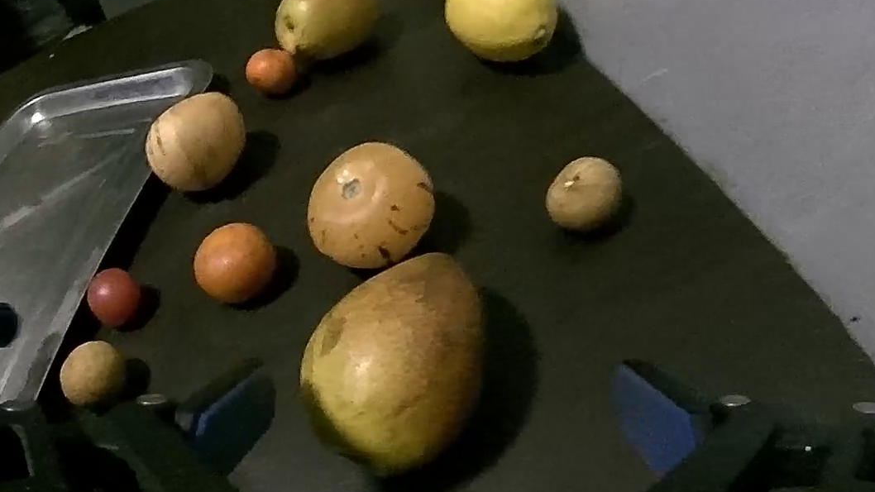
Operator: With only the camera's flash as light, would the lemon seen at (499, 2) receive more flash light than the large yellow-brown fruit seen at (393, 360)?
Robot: no
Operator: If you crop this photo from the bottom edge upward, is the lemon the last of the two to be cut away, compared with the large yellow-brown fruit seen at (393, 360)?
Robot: yes
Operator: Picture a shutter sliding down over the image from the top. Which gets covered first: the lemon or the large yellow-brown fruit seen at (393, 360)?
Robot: the lemon
